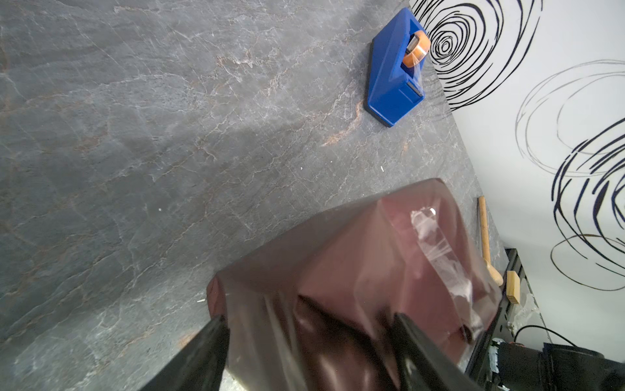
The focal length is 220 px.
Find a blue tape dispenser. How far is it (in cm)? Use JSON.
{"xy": [393, 67], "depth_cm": 31.0}
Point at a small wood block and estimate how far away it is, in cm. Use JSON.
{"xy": [513, 286], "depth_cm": 47.6}
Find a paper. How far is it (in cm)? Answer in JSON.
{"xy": [355, 257], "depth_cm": 9.4}
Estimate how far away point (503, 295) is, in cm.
46.3
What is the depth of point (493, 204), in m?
0.571
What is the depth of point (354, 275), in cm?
9.0
